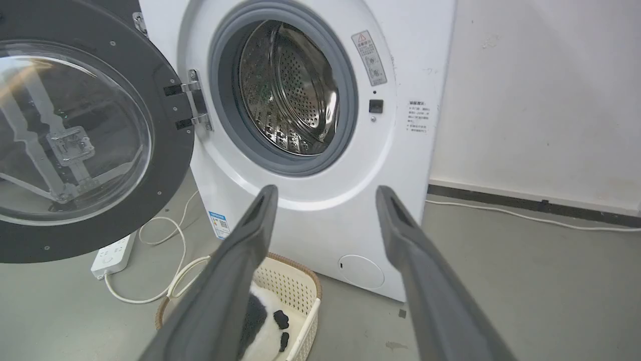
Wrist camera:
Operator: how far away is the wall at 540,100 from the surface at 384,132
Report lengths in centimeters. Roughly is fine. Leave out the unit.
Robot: 64
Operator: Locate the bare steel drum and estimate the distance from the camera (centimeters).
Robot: 287,90, 81 centimeters
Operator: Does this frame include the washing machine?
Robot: yes
